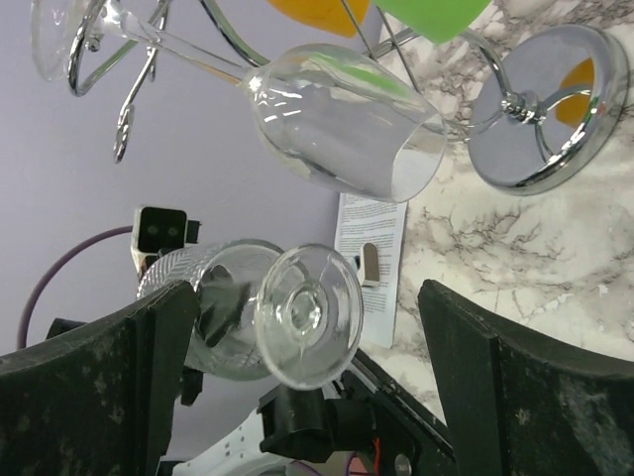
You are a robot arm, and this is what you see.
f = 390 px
Need the closer of the point at column 203, row 76 and the point at column 462, row 119 to the camera. Format: JSON
Answer: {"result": "point at column 462, row 119"}
Where along the depth axis is the point at column 215, row 93, counting from the camera, in mm? Format: JSON
Answer: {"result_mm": 663}
Please give distance of the point at column 215, row 93 from the point at column 462, row 119. I need it in mm. Format: JSON
Answer: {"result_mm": 420}
How far does the camera sit from the point at column 473, row 91, in mm? Format: JSON
Answer: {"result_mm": 441}
